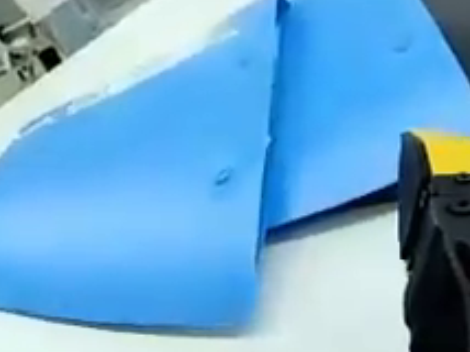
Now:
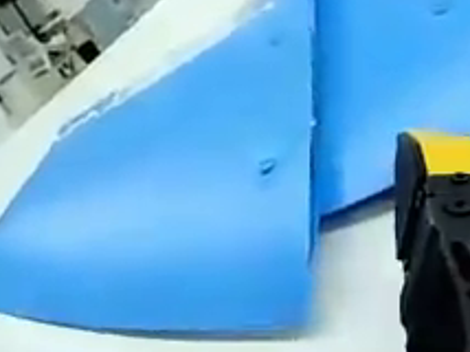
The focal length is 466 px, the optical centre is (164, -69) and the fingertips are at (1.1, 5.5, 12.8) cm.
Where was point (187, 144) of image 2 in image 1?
[147, 153]
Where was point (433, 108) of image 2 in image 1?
[381, 136]
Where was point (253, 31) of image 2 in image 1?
[221, 53]
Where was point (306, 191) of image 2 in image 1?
[257, 203]
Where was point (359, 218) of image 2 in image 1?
[301, 234]
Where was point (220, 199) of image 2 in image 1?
[174, 207]
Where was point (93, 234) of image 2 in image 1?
[47, 231]
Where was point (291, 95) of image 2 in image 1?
[249, 115]
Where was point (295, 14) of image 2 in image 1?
[261, 40]
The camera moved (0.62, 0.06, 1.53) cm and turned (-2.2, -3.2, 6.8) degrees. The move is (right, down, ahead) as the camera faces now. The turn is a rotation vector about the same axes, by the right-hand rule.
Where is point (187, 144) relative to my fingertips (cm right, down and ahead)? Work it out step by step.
In image 1: (147, 153)
Lens distortion: too large to triangulate
Depth ~ 25.0 cm
Right of the camera ~ 1.3 cm
Down from the camera ~ 12.3 cm
Offset = (right, down, depth) - fingertips = (1.3, 12.3, 25.0) - (1.1, 5.5, 12.8) = (0.2, 6.8, 12.2) cm
Between the fingers? no
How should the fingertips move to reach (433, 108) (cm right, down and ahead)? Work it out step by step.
In image 1: (381, 136)
Lens distortion: too large to triangulate
Depth ~ 14.9 cm
Right of the camera ~ 10.4 cm
Down from the camera ~ 6.9 cm
Offset = (right, down, depth) - fingertips = (10.4, 6.9, 14.9) - (1.1, 5.5, 12.8) = (9.3, 1.4, 2.1) cm
Between the fingers? no
